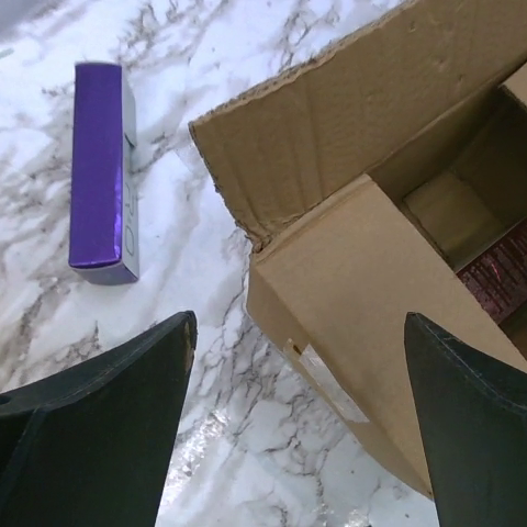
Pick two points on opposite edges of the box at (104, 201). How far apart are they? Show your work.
Actual size ≈ 19.3 cm
Opposite edges: (104, 63), (104, 284)
Size in pixels = 284 − 63 = 221 px
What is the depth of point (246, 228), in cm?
18.8
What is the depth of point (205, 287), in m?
0.374
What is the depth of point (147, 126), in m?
0.414
